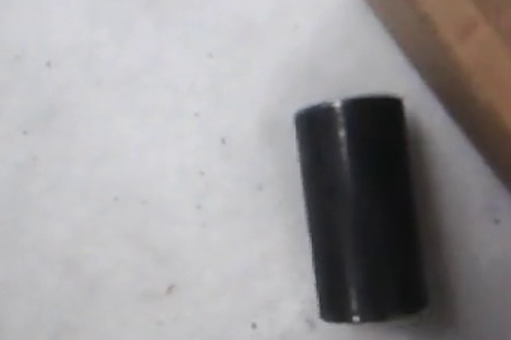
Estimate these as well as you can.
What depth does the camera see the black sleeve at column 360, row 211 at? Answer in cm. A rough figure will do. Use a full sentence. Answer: The depth of the black sleeve at column 360, row 211 is 11 centimetres.
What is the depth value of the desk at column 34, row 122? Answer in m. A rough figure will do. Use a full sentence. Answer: The desk at column 34, row 122 has a depth from the camera of 0.13 metres.
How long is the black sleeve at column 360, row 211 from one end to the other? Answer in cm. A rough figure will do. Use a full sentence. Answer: The estimate for the length of the black sleeve at column 360, row 211 is 3 centimetres.
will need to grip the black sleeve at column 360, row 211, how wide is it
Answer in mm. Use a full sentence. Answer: The true width of the black sleeve at column 360, row 211 is 17 millimetres.
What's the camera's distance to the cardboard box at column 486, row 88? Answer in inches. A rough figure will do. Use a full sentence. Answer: The depth of the cardboard box at column 486, row 88 is 3 inches.
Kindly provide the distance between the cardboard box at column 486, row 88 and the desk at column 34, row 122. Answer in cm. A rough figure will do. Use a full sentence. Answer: The Euclidean distance from the cardboard box at column 486, row 88 to the desk at column 34, row 122 measures 8 centimetres.
